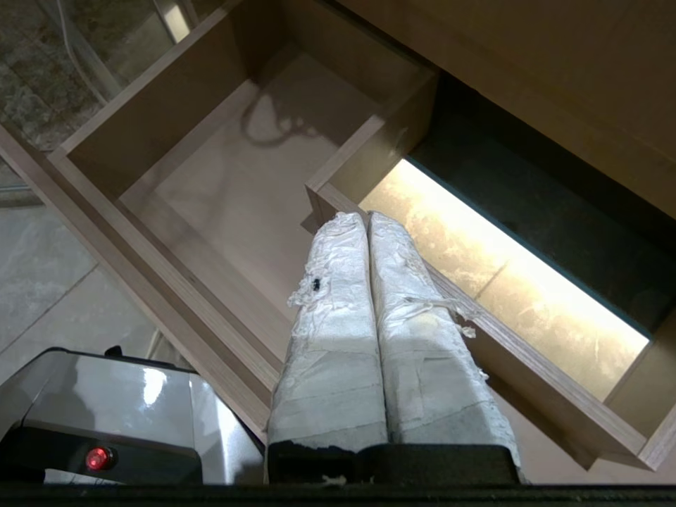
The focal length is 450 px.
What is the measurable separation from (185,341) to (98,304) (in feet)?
1.956

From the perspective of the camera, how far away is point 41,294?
0.879 m

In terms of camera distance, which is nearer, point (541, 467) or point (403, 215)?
point (541, 467)

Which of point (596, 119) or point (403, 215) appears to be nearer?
point (596, 119)

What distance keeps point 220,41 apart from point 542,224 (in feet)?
1.682

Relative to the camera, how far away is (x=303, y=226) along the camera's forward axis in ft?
2.010

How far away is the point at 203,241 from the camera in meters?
0.615

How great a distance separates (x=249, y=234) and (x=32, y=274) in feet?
1.886

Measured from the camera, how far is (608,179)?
2.046ft

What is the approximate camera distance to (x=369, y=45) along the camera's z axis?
57.0 cm

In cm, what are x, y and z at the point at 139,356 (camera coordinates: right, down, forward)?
(-36.8, 18.9, 82.6)

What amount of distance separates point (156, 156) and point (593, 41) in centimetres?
55.1

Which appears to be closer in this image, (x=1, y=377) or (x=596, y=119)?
(x=596, y=119)

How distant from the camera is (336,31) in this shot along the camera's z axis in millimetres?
594

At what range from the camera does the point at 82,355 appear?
1.927 feet

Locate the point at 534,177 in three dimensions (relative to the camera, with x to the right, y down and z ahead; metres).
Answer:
(0.287, -0.112, 0.675)

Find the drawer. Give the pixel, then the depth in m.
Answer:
(224,196), 0.635 m

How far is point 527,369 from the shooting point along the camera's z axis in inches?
18.01
